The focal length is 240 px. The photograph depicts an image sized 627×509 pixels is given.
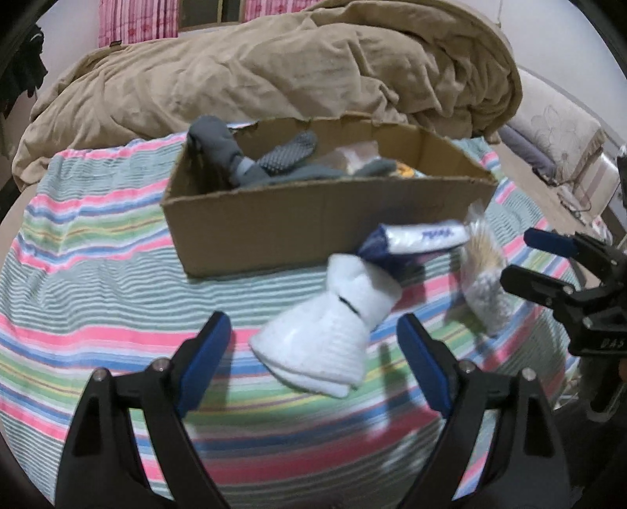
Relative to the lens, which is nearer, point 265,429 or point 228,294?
point 265,429

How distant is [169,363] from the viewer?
6.9 centimetres

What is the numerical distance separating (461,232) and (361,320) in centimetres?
7.5

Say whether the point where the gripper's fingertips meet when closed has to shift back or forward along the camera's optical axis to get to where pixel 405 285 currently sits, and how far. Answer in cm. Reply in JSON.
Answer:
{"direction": "forward", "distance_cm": 3.8}

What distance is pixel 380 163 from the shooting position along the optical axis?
0.124 metres

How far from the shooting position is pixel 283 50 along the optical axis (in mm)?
264

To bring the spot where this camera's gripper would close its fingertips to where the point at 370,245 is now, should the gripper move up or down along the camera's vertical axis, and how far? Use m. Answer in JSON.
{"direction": "up", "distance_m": 0.039}

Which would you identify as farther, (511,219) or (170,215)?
(511,219)

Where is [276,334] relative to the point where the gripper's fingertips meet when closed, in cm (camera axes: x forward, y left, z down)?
(-1.5, 1.7, 0.6)

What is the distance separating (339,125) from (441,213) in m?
0.129

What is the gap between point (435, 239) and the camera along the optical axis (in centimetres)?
11.2

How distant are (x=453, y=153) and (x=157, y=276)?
29.1cm

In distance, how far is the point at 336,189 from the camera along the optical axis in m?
0.120

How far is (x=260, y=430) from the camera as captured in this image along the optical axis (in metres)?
0.096

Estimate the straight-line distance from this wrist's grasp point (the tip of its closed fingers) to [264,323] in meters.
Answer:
0.030

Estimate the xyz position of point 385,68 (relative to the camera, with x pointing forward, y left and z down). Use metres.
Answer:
(0.300, -0.124, -0.309)

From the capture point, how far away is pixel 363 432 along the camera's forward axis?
0.098 m

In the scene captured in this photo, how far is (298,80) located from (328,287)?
12.07 inches

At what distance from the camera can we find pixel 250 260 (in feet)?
0.488

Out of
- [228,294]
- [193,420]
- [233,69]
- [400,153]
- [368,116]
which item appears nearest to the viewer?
[193,420]

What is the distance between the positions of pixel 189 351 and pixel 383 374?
0.342 feet

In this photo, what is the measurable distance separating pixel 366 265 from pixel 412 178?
5.9 cm

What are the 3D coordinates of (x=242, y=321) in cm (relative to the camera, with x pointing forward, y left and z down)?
(13.6, 4.1, 4.1)

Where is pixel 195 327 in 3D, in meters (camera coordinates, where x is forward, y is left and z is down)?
(0.128, 0.070, 0.045)

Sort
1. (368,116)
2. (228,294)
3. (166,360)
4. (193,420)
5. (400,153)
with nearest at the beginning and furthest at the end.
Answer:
1. (166,360)
2. (193,420)
3. (228,294)
4. (368,116)
5. (400,153)

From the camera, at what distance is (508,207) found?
30.9 centimetres

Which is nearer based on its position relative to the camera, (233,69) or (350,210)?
(350,210)
